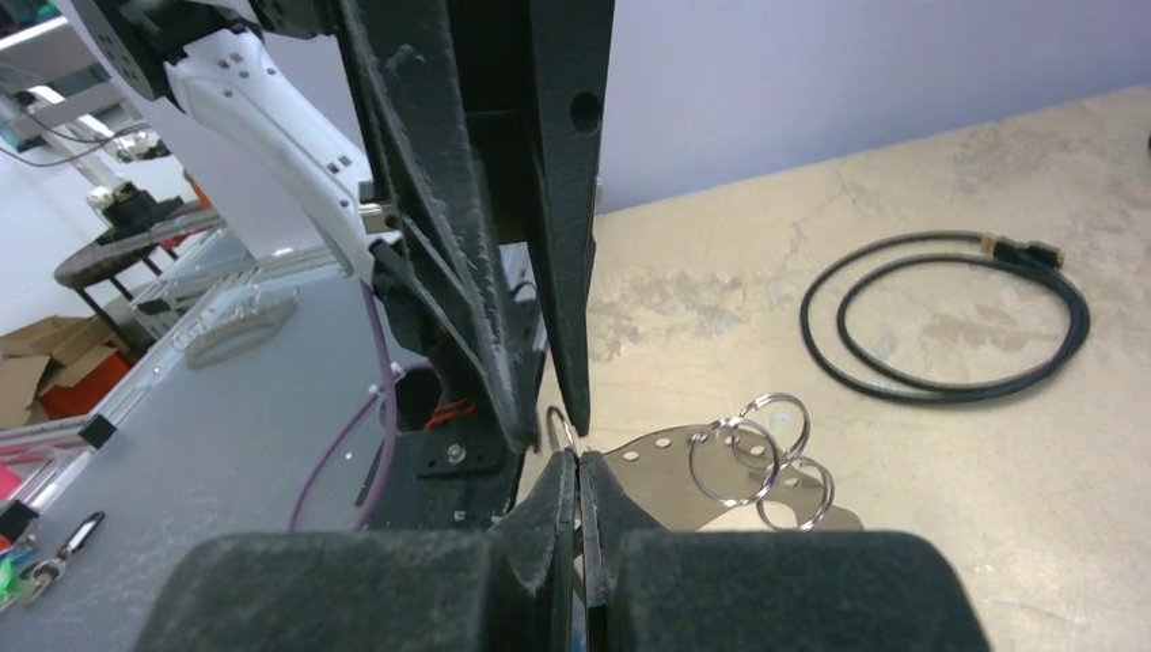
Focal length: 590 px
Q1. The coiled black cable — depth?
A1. Roughly 15.8 inches

